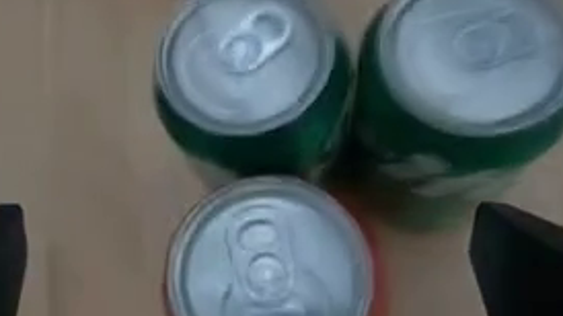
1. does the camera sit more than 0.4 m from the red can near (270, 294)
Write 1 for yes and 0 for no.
0
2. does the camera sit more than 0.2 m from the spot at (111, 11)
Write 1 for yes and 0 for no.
1
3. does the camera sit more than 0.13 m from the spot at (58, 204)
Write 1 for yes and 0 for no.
1
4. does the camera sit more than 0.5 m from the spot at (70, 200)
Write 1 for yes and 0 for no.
0
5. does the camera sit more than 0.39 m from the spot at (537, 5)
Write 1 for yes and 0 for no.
0
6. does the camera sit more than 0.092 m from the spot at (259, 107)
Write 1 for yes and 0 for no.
1
